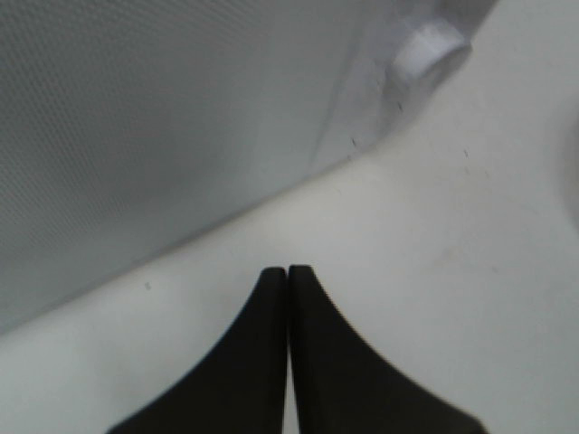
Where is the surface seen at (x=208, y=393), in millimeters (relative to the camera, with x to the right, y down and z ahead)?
(-12, 29, 66)

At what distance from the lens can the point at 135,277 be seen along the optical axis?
26.3 cm

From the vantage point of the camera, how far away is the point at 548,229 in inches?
12.01

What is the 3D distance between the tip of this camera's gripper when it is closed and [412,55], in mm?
143

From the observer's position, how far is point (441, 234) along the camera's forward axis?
0.293m

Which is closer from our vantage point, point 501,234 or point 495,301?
point 495,301

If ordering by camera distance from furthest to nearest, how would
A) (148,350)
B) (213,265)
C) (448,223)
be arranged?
(448,223) → (213,265) → (148,350)

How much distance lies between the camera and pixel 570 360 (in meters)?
0.266

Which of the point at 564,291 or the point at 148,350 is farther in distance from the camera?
the point at 564,291

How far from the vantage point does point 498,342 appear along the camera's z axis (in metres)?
0.266

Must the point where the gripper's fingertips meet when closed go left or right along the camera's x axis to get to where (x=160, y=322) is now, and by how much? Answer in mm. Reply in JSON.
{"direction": "left", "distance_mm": 72}

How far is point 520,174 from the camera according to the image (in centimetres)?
32.3

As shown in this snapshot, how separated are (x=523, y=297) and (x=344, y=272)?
112 mm

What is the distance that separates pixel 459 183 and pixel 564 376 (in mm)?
132

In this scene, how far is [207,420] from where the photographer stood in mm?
59

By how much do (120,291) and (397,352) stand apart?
0.163m

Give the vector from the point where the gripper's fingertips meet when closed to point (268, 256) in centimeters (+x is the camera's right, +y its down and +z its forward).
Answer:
(-1.2, 0.5, 15.7)

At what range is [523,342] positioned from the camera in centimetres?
26.8

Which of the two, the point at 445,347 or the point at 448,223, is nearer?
the point at 445,347

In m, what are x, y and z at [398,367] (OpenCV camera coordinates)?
(0.062, 0.096, 0.253)

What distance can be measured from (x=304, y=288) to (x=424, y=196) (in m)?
0.223

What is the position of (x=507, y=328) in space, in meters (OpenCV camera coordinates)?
(0.132, 0.079, 0.271)

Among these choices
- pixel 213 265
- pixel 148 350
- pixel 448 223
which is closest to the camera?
pixel 148 350

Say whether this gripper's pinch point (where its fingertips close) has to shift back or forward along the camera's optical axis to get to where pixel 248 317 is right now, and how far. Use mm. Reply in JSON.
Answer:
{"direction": "back", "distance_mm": 30}

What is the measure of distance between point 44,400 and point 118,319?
50 millimetres

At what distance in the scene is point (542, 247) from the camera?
0.298m
